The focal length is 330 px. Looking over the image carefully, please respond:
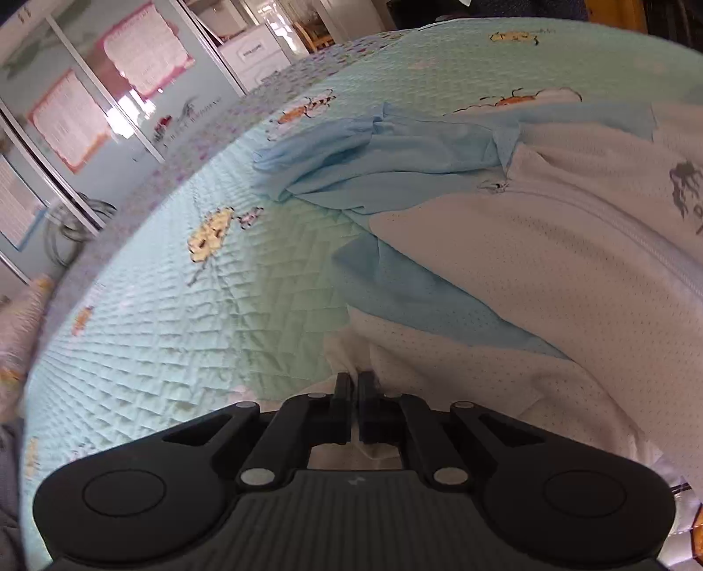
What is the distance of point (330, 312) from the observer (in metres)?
0.195

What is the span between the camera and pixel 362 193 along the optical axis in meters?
0.255

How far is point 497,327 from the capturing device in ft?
0.467

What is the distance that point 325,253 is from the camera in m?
0.231

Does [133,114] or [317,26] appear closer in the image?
[133,114]

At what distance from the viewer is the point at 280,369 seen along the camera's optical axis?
0.187 metres

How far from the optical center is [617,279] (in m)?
0.113

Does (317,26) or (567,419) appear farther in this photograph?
(317,26)

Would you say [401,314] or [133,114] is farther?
[133,114]

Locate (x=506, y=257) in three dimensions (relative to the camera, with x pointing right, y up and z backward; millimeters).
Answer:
(77, 23, -155)

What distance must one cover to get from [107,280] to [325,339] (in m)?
0.568

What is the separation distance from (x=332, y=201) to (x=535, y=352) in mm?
200

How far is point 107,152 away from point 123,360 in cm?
210.1

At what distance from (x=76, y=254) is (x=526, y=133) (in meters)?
2.553

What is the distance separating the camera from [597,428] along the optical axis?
9.6 centimetres

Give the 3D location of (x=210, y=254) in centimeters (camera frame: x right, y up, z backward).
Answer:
(-15.1, 5.0, -31.8)

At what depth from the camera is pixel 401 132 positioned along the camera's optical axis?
0.969 feet

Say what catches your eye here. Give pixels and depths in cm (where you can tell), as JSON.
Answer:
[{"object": "mint quilted bedspread", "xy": [197, 307], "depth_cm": 26.9}, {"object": "white zip-up jacket", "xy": [548, 263], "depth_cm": 13.9}, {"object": "pillow", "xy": [17, 333]}, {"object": "light blue sleeve", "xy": [395, 162], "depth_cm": 26.4}]
